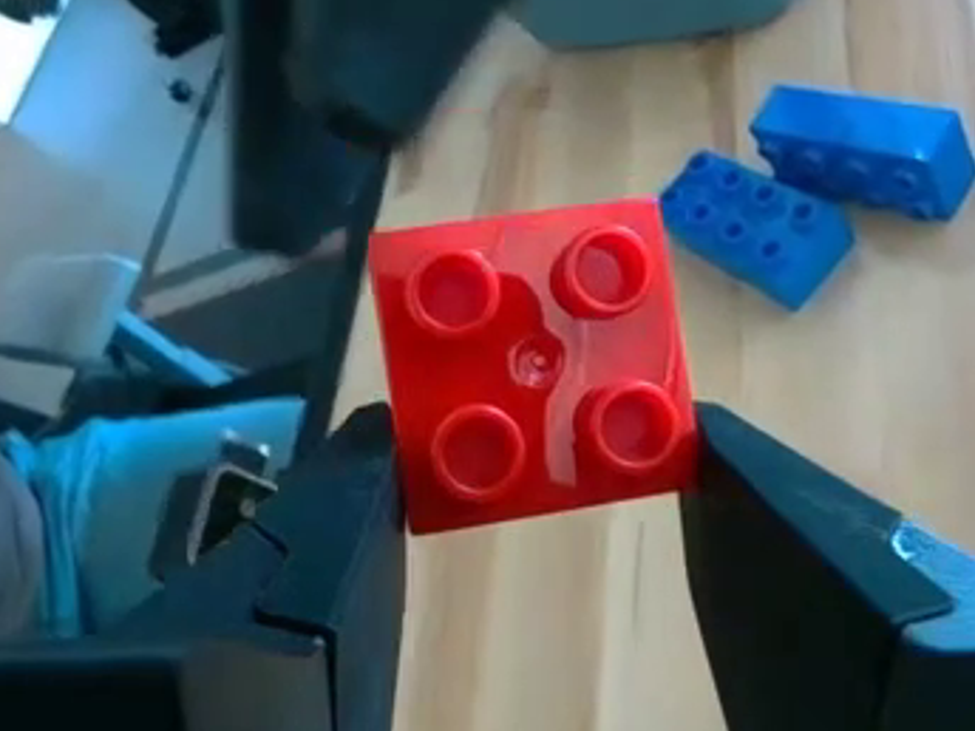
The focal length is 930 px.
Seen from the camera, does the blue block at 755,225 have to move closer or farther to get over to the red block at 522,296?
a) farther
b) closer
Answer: b
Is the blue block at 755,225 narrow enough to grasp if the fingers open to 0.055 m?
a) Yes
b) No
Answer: a
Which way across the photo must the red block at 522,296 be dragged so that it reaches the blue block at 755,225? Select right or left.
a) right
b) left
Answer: a
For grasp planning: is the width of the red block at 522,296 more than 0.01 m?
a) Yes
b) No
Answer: a
